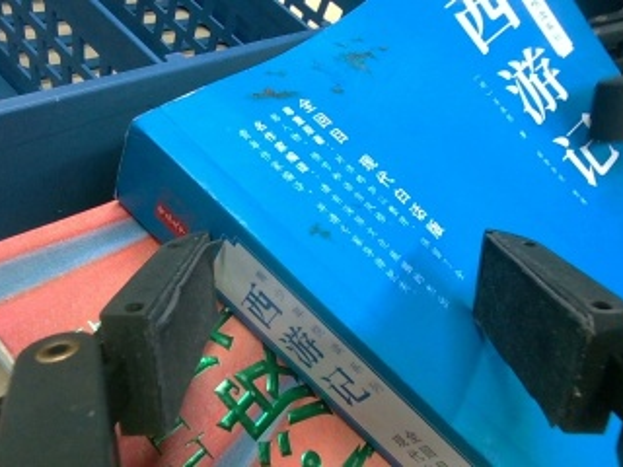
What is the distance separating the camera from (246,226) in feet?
0.31

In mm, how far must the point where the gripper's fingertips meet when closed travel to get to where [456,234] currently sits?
35

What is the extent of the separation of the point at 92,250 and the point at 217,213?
0.117 feet

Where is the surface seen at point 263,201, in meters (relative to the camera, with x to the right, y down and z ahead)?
(-0.011, -0.008, 0.099)

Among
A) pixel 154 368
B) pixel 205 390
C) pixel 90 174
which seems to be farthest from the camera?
pixel 90 174

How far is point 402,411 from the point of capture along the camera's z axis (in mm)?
97

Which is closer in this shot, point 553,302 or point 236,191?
point 553,302

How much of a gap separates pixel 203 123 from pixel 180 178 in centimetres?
1.5

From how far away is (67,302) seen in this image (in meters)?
0.09

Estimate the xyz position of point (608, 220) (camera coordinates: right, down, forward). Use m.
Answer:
(0.114, -0.005, 0.162)

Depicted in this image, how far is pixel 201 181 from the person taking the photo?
0.09 metres

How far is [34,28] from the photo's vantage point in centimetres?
17.3

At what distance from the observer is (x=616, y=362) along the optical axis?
6.2 cm

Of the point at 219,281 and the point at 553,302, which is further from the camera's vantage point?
the point at 219,281

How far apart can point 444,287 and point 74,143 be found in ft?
0.35

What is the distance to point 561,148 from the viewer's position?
0.16 meters

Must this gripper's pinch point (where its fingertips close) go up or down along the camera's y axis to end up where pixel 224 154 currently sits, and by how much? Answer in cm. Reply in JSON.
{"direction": "up", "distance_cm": 2.6}

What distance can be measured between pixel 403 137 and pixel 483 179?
0.03 metres

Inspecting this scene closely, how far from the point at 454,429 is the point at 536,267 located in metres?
0.04

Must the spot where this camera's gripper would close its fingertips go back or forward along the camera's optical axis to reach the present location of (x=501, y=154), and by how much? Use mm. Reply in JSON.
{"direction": "forward", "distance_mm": 32}

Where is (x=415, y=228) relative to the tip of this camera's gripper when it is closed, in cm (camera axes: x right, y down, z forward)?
(2.0, -0.9, 0.2)

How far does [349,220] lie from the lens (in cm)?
10.7

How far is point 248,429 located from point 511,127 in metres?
0.13

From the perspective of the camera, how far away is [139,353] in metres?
0.06

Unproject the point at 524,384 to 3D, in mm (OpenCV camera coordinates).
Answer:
(39, 28, 78)

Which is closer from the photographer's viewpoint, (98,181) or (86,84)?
(86,84)

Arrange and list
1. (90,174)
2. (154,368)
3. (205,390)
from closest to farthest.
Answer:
(154,368), (205,390), (90,174)
